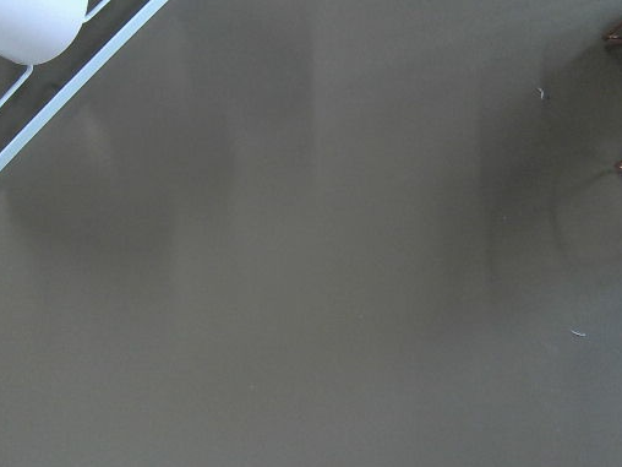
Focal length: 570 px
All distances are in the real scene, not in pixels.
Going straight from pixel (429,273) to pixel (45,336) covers 26.4 centimeters.
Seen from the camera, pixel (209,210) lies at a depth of 39.0 centimeters.
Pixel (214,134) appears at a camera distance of 39.5 centimeters.
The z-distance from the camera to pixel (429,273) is 38.9 centimeters.
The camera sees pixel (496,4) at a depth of 40.9 centimeters.
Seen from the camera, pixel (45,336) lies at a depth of 37.9 centimeters.
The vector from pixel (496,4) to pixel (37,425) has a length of 42.8 centimeters.
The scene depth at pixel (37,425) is 37.3 centimeters.
